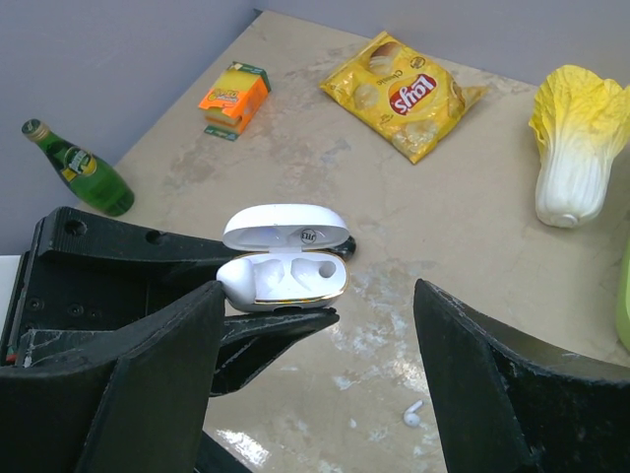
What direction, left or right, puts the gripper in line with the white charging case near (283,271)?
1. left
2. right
1. left
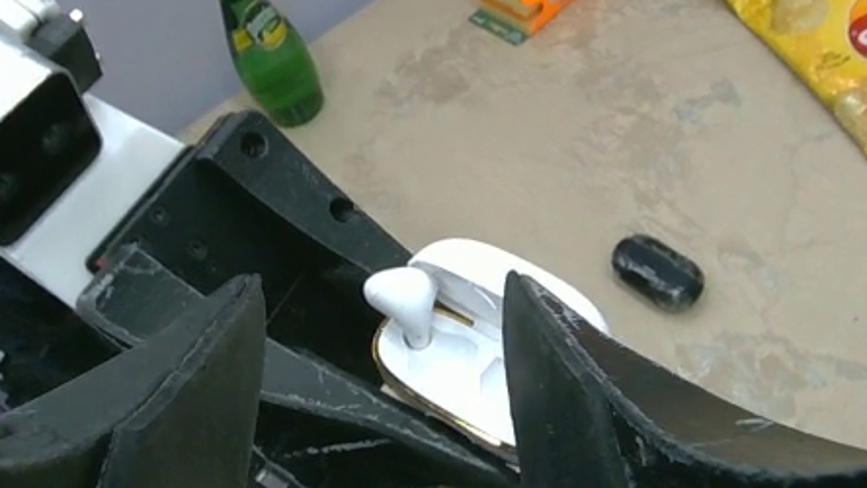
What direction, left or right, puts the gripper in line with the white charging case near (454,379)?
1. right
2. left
1. right
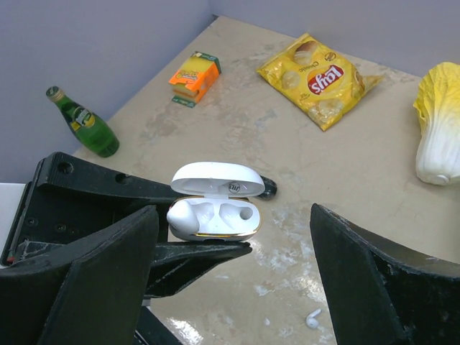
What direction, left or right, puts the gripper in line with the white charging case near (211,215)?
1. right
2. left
2. left
